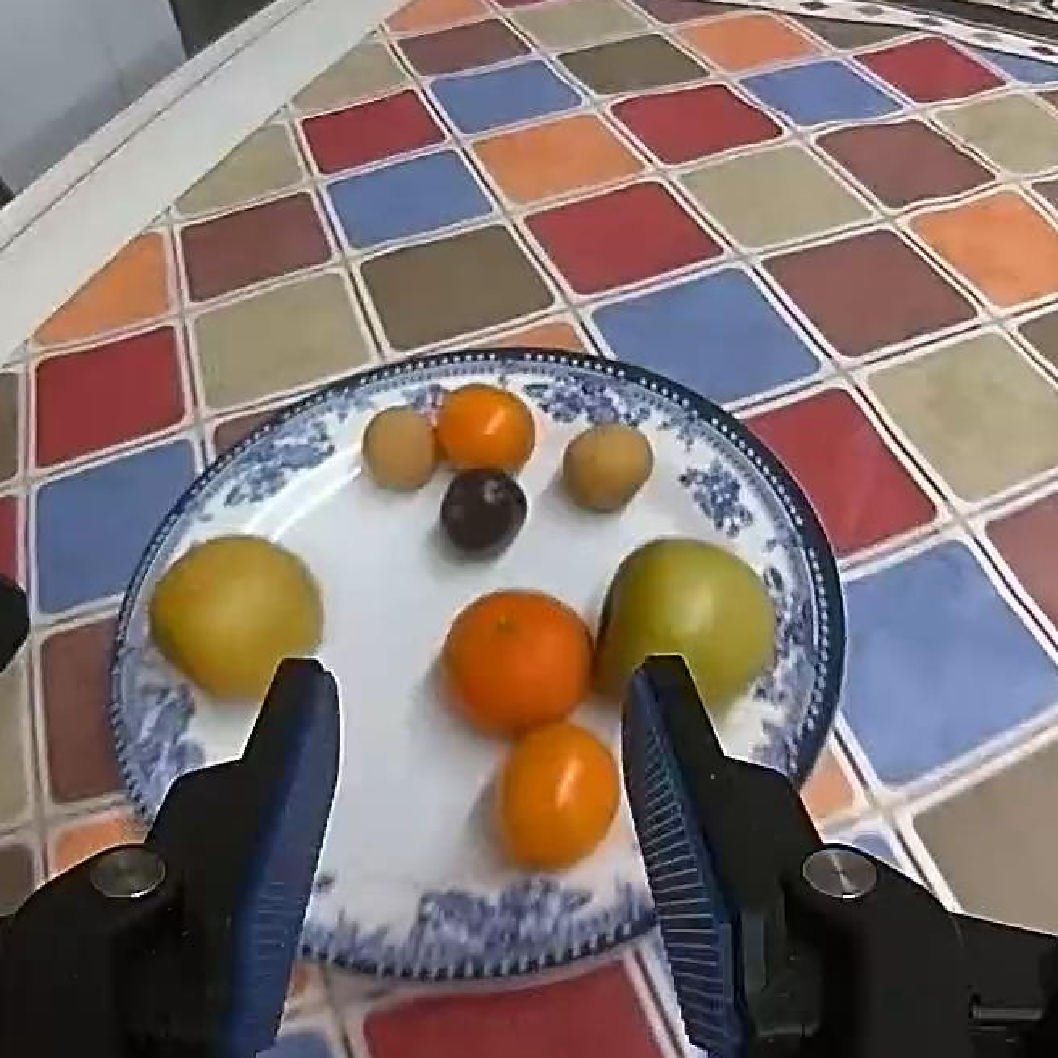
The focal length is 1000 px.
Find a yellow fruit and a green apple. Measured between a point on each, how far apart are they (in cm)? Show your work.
Yellow fruit: at (233, 612), depth: about 26.3 cm
Green apple: at (681, 616), depth: about 24.0 cm
Gap in the image plane: about 11.7 cm
Depth gap = 26.3 - 24.0 = 2.3 cm
Total distance = sqrt(gap in the image plane^2 + depth gap^2) = sqrt(11.7^2 + 2.3^2) = 11.9 cm
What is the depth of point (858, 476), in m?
0.32
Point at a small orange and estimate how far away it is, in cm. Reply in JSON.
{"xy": [557, 792], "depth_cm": 23.0}
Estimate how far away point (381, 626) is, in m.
0.30
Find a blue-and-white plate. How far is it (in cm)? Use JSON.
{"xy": [773, 502], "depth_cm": 30.0}
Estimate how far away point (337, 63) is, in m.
0.59
